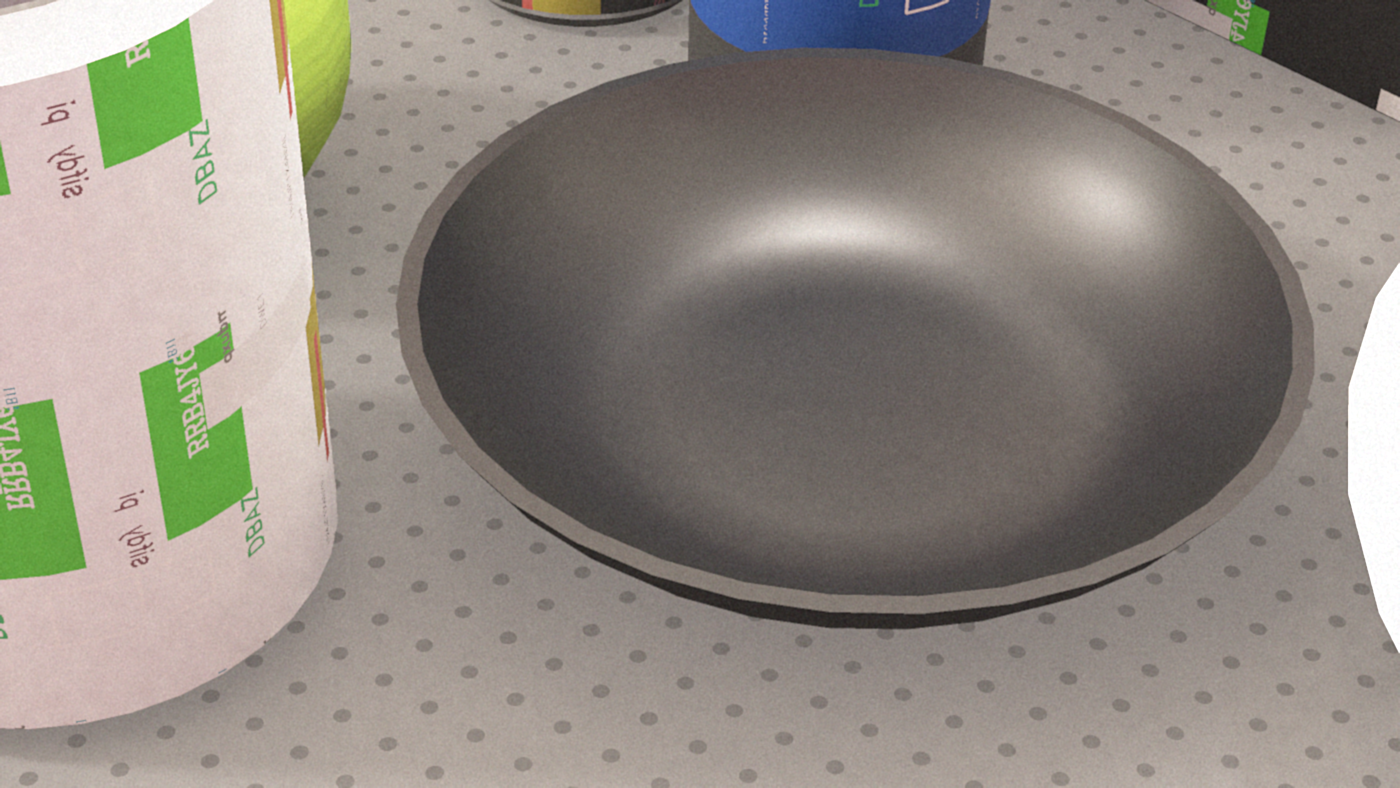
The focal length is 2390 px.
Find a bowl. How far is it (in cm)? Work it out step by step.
Location: (855, 335)
Edge pixels: (399, 330), (1313, 347)
Size in the image = sqrt((1313 - 399)^2 + (347 - 330)^2) = 914 px
True size: about 12.8 cm
Depth = focal length * true size / size in the image = 2390 * 12.8 / 914 = 33.5 cm
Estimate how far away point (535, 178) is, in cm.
37.2
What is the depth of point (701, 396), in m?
0.358
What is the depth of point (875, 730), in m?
0.313
